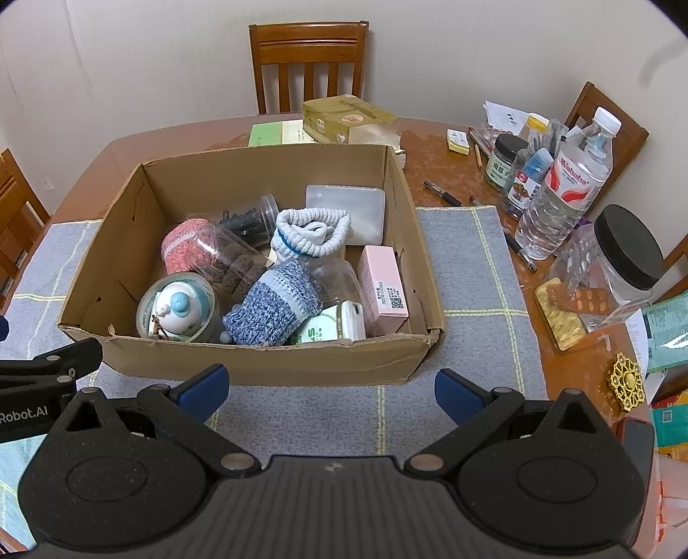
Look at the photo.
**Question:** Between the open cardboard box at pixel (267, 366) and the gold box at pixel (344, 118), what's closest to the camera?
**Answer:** open cardboard box

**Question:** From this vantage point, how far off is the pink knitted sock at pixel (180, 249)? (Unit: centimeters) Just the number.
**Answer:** 29.9

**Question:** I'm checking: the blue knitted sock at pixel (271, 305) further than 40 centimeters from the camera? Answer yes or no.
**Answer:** no

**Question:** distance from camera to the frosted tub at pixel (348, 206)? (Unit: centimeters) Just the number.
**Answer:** 30.8

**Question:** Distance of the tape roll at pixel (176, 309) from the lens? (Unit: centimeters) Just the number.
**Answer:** 22.5

